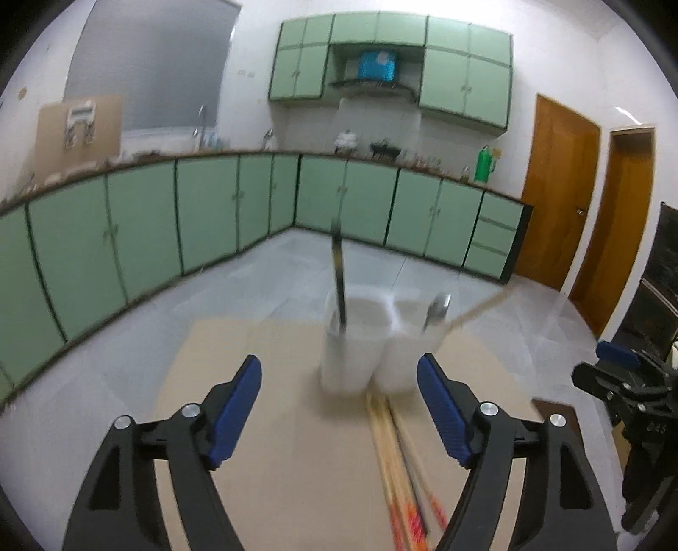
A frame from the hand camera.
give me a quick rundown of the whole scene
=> A gripper with blue pads faces a tan table holding a white two-part container with utensils in it, and several long sticks lie in front of it. Behind is a kitchen with green cabinets along the walls and a light tiled floor. Two brown wooden doors are on the right.
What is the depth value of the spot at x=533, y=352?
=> about 1.24 m
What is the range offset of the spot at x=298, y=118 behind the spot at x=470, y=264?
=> about 0.46 m
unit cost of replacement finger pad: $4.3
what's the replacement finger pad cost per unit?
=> It's $4.3 per unit.
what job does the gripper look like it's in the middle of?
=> sorting utensils into a holder
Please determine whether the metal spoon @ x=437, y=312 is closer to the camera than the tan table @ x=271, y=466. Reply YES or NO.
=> NO
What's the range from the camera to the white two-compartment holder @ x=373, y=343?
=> about 0.26 m
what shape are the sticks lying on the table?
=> They're long, thin and straight.
